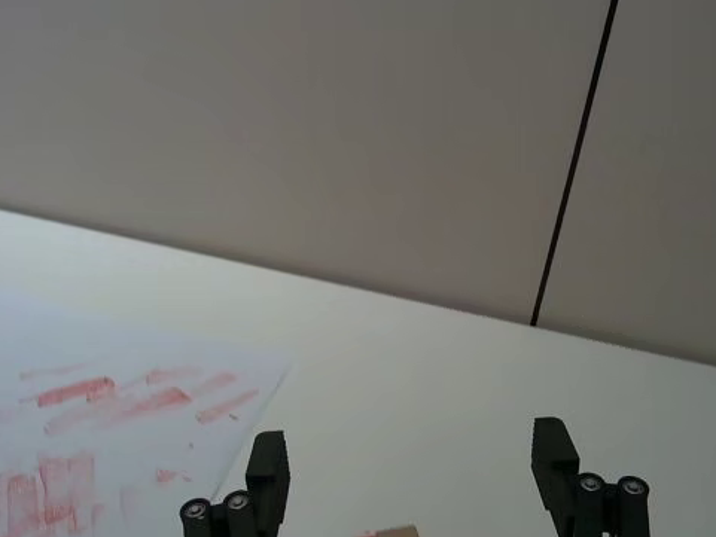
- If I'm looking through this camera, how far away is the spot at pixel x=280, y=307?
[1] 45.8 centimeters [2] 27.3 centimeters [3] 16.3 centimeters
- [1] 45.8 centimeters
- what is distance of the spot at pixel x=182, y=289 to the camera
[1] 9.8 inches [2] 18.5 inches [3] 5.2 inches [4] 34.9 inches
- [2] 18.5 inches
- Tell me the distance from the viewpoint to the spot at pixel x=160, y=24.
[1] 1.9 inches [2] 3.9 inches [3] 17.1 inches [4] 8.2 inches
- [3] 17.1 inches
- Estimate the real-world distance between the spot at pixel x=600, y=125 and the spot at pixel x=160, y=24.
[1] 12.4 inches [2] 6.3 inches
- [1] 12.4 inches
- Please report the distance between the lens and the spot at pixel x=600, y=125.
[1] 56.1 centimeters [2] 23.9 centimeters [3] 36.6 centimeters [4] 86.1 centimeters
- [3] 36.6 centimeters
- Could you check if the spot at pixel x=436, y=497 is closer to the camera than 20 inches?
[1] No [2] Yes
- [2] Yes
